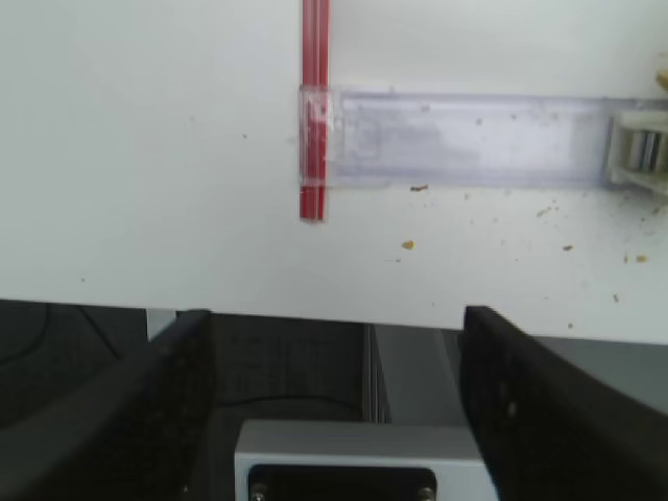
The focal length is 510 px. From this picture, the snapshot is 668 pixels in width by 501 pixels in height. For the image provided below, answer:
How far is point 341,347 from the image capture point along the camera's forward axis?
1.008 metres

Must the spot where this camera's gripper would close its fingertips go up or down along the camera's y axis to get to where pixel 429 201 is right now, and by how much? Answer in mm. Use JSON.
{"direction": "up", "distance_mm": 38}

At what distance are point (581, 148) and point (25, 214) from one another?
0.240 metres

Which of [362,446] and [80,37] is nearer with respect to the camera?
[80,37]

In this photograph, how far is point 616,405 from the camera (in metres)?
0.075

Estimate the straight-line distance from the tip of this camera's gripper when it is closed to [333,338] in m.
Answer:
0.903

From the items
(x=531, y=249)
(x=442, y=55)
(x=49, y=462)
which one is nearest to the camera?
(x=49, y=462)

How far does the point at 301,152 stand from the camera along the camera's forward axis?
21.4 cm

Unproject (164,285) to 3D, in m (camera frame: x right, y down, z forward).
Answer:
(-0.079, 0.027, 0.237)

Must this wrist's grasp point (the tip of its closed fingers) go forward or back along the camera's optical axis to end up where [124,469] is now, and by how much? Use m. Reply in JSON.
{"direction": "back", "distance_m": 0.048}

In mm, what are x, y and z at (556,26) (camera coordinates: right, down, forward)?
(83, -75, 193)

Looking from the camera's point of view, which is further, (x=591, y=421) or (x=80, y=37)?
(x=80, y=37)

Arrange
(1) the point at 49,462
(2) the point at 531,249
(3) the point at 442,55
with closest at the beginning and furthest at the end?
1. (1) the point at 49,462
2. (3) the point at 442,55
3. (2) the point at 531,249

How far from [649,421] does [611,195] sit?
162mm

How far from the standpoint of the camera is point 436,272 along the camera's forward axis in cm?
22.6

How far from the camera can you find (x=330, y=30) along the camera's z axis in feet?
0.653

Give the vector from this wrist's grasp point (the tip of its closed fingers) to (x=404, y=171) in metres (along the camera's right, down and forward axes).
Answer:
(0.028, -0.051, 0.092)

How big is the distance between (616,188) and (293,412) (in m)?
0.974

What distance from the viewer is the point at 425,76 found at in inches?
7.93

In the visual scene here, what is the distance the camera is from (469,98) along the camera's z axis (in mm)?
203

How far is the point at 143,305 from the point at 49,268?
0.046m

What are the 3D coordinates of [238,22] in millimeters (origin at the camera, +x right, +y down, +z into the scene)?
(-38, -80, 200)

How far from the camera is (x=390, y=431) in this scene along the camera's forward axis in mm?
244

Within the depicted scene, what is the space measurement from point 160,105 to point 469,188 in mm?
133

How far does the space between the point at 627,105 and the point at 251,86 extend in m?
0.148

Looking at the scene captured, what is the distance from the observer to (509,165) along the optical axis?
209mm

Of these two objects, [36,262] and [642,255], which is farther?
[36,262]
